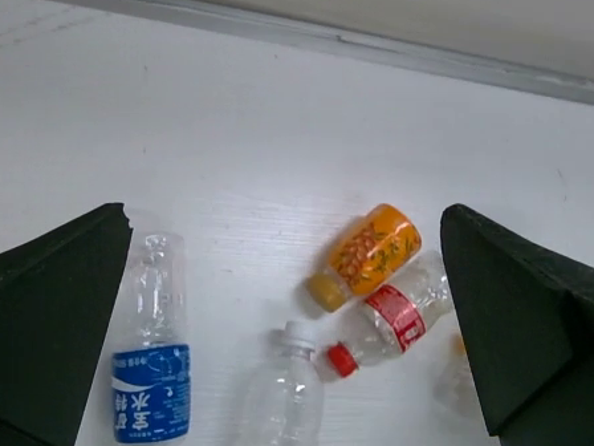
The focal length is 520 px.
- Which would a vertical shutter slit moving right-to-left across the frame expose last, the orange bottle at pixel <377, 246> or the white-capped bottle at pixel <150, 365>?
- The white-capped bottle
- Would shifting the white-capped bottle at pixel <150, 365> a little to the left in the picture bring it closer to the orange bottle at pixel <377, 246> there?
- No
